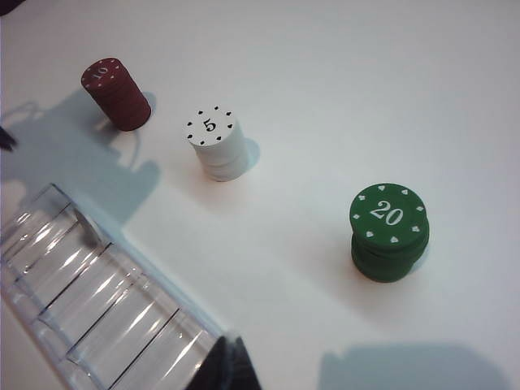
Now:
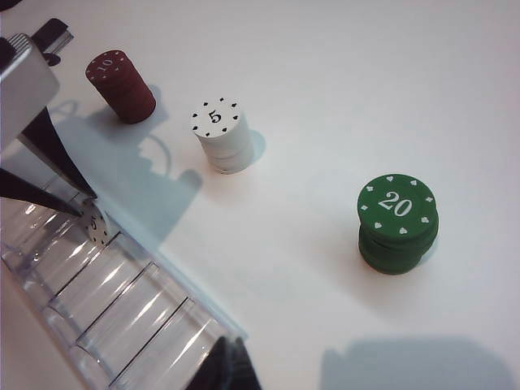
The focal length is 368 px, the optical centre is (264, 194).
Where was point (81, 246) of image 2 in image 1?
[72, 258]
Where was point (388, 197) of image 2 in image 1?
[380, 206]
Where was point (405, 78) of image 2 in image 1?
[397, 86]
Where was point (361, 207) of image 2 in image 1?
[353, 216]
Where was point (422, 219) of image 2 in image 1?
[413, 228]
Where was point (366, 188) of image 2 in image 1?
[358, 197]
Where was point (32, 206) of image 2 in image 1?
[23, 218]
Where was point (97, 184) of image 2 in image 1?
[88, 193]
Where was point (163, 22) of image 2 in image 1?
[156, 31]
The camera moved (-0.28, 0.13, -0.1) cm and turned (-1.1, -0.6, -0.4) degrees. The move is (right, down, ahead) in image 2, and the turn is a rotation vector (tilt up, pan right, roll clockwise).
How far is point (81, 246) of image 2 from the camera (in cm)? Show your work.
In image 1: (72, 258)
Lens distortion: small
With the camera's turn undone = (72, 258) rotated by (1.1, 0.6, 0.4) degrees = (77, 249)
Shift in x = 77 - 81 = -4 px, too small to triangulate
Depth by eye ~ 29.4 cm
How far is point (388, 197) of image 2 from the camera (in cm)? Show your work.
In image 1: (380, 206)
Lens distortion: small
With the camera's turn undone = (380, 206) rotated by (1.1, 0.6, 0.4) degrees = (384, 200)
Shift in x = 384 - 388 = -4 px, too small to triangulate
Depth by eye ~ 19.8 cm
